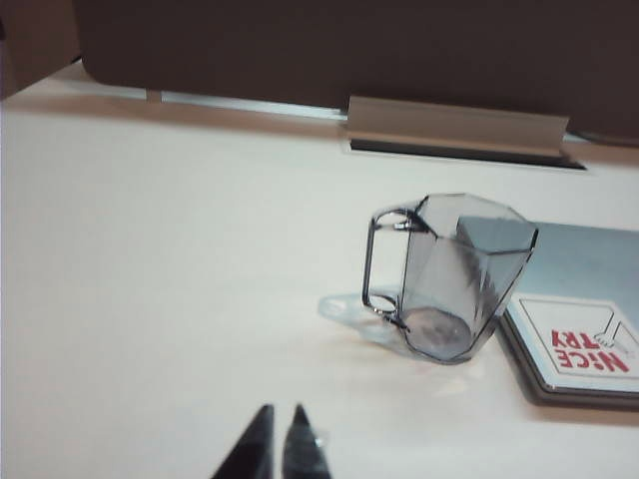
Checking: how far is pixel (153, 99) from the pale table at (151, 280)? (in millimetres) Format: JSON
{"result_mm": 476}
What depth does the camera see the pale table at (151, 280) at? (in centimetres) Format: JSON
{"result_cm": 36.3}
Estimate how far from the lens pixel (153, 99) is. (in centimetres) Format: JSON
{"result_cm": 73.5}
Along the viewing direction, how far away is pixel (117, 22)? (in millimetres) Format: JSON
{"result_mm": 666}
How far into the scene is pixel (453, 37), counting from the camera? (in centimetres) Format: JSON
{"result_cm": 68.6}
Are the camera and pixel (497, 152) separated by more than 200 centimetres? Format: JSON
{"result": false}
